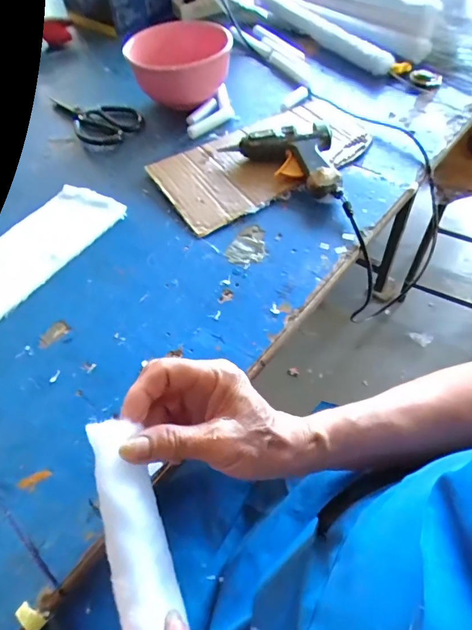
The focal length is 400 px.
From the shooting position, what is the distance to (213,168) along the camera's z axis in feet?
1.666

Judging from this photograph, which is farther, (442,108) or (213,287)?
(442,108)

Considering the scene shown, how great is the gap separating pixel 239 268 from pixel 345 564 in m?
0.273

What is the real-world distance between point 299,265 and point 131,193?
23.9 centimetres

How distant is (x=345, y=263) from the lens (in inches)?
16.19

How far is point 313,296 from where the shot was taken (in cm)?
38.8

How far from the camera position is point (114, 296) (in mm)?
409

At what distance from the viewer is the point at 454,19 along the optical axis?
62.5cm

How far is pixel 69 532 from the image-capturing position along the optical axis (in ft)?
0.906

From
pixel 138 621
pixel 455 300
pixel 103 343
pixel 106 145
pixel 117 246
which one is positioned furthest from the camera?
pixel 455 300

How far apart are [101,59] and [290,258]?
0.603 m

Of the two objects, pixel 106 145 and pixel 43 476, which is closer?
pixel 43 476

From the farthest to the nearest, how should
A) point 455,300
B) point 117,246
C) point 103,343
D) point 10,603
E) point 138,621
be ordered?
point 455,300, point 117,246, point 103,343, point 10,603, point 138,621

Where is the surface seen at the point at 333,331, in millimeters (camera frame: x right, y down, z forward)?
(286, 48, 1178)

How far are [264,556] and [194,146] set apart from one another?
490 mm

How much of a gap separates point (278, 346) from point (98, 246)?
236mm

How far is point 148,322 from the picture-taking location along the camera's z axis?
385mm

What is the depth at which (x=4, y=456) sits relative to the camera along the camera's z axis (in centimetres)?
31.3

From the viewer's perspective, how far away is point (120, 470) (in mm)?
224

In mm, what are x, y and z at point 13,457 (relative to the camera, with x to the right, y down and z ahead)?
(-175, 112, 312)

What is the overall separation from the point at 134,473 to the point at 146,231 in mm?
304

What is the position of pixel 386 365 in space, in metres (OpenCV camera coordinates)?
(0.419, 0.142, 1.121)

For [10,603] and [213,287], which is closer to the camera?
[10,603]
